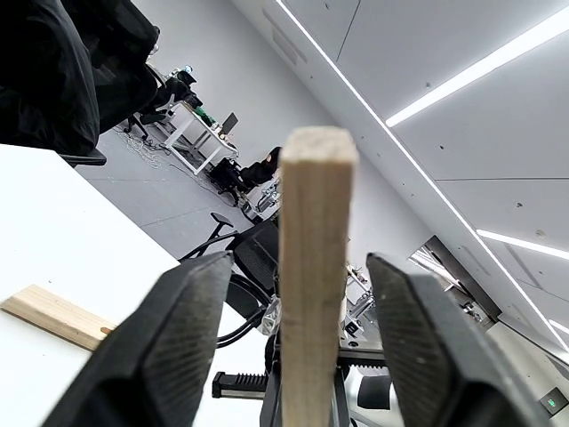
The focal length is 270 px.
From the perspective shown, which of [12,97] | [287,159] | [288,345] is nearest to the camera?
[287,159]

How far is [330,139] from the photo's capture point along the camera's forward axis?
67 millimetres

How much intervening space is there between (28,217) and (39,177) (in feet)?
0.422

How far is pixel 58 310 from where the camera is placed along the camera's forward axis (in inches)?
12.47

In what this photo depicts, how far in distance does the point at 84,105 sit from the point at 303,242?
988 millimetres

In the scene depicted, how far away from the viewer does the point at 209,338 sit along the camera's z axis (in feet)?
0.257

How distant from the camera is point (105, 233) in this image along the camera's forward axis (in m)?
0.516

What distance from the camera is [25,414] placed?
0.784 ft

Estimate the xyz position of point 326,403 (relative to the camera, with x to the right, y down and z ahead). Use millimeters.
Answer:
(12, 60, 96)

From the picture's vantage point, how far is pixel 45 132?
730 millimetres

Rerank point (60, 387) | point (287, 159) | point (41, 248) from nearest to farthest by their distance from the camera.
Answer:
point (287, 159) → point (60, 387) → point (41, 248)

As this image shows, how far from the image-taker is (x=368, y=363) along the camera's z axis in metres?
0.157

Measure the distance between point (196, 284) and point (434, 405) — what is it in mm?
62

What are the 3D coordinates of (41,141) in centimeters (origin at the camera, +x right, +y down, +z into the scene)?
(-68.2, -25.0, 72.4)

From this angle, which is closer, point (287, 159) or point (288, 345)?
point (287, 159)

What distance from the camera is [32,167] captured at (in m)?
0.491

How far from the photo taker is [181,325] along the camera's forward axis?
0.063m

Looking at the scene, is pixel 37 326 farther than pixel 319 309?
Yes

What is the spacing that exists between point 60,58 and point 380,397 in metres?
1.027

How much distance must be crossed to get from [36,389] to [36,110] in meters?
0.788

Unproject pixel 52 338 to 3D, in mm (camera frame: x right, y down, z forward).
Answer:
(-278, 119, 308)

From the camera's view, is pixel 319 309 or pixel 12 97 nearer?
pixel 319 309

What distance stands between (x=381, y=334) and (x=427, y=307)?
0.101 ft
